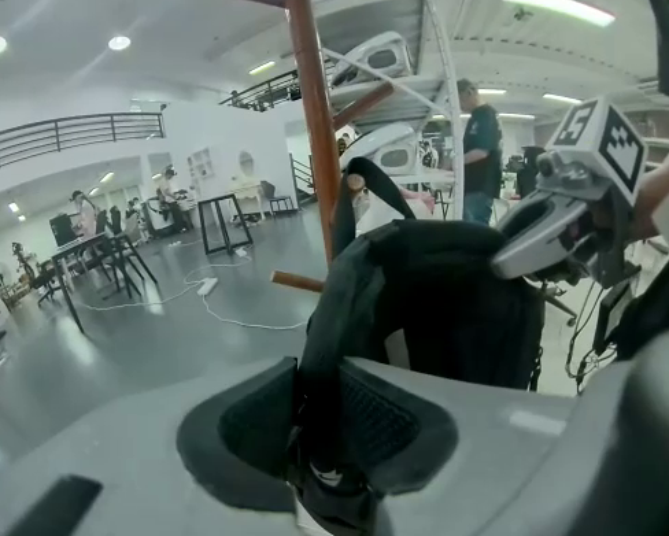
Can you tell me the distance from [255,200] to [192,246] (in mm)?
1712

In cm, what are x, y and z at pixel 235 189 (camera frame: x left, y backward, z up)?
(223.2, -414.6, 177.2)

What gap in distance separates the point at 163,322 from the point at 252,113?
466.1cm

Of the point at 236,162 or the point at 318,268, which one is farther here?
the point at 236,162

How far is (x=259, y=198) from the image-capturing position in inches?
155.80

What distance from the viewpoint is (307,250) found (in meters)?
2.29

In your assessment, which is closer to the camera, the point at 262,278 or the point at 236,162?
the point at 262,278

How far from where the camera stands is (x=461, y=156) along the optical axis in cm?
70.2

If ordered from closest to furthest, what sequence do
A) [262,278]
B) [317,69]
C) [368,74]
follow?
[317,69] < [368,74] < [262,278]

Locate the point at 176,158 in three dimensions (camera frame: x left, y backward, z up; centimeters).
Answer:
(405.3, -401.2, 283.6)

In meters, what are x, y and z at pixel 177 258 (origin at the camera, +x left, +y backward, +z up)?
(2.245, -2.476, 0.116)

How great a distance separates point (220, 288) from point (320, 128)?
1.78 meters

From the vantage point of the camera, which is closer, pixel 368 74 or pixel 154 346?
pixel 368 74

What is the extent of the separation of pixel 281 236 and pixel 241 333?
77.02 inches

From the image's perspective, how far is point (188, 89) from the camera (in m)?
3.96

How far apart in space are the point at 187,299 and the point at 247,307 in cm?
65.6

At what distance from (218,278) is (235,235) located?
140.6 cm

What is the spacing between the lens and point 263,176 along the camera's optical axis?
13.324 ft

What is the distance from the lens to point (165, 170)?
4.02m

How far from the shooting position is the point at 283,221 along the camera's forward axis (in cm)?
370.6

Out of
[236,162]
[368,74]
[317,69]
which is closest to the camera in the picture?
[317,69]

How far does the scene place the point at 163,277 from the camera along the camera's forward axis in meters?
1.94

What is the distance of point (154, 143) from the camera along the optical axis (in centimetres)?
371.9
